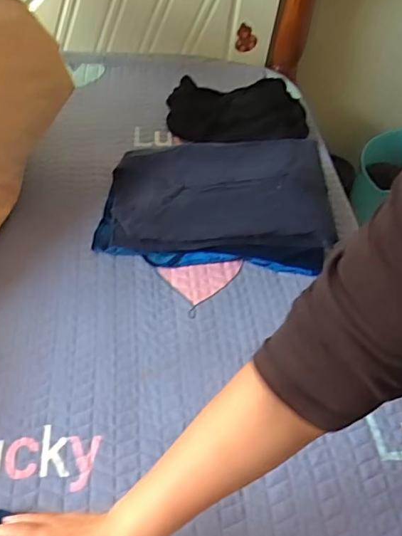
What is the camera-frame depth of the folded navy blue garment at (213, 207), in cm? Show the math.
Edge pixels: (102, 213), (336, 229)
True size across the line of sight: about 42.3 cm
Apparent size = sqrt((336 - 102)^2 + (229 - 213)^2) = 235 px
Focal length: about 480 px
Distance from the camera = focal length * true size / apparent size = 480 * 42.3 / 235 = 86.4 cm
